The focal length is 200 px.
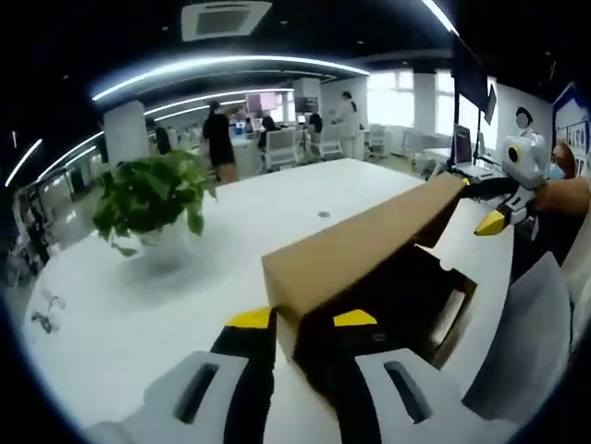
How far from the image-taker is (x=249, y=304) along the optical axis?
348mm

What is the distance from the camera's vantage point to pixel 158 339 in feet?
0.851

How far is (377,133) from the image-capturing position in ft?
14.063

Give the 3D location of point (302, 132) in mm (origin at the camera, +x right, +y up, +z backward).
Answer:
(141, 1823, -3707)

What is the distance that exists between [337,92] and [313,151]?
12.478ft

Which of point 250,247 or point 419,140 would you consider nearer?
point 250,247

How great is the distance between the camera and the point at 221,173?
104.01 inches

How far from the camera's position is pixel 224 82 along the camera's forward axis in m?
4.475

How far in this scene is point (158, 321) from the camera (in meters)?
0.296

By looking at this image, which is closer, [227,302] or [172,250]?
[227,302]

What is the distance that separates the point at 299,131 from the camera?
369.9 cm

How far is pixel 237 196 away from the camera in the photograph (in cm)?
83.8

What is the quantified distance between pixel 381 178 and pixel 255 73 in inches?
216.53

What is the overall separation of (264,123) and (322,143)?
1.069 metres

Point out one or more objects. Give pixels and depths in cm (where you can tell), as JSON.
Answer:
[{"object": "grey chair", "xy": [526, 342]}, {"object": "lid", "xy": [360, 245]}, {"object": "potted green plant", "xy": [152, 194], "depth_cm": 31.1}]

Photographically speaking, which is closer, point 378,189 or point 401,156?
point 378,189

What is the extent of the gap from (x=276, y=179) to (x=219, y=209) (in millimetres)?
363

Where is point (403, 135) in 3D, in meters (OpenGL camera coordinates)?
(2.822, 2.274, -4.201)
